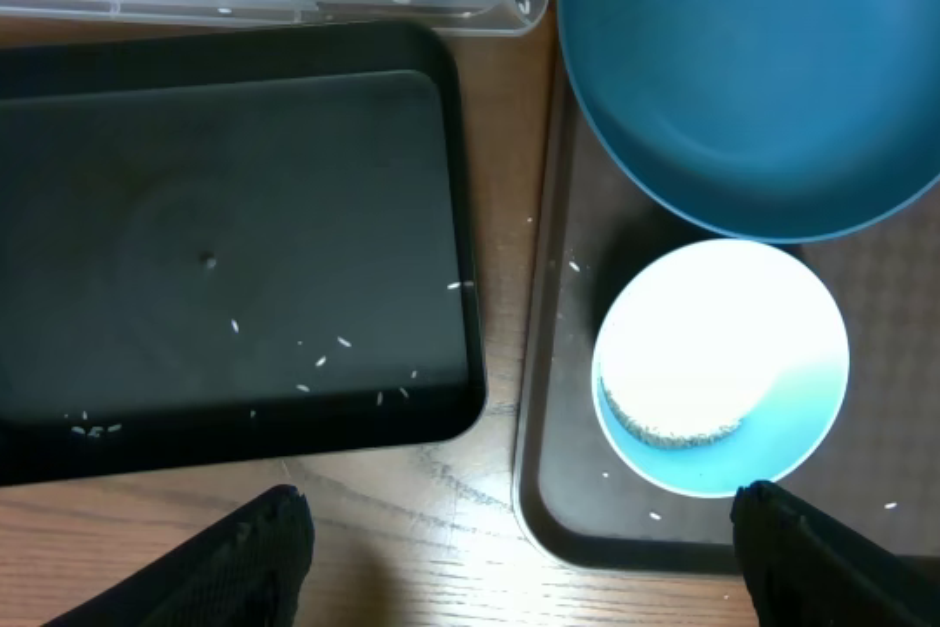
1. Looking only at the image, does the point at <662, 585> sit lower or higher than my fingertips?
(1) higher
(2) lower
2
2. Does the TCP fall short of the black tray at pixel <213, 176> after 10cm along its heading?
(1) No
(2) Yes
2
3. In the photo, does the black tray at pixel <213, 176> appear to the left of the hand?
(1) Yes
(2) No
1
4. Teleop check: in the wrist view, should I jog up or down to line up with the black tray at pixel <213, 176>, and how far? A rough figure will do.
1cm up
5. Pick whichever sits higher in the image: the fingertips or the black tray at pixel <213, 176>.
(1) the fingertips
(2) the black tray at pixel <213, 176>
2
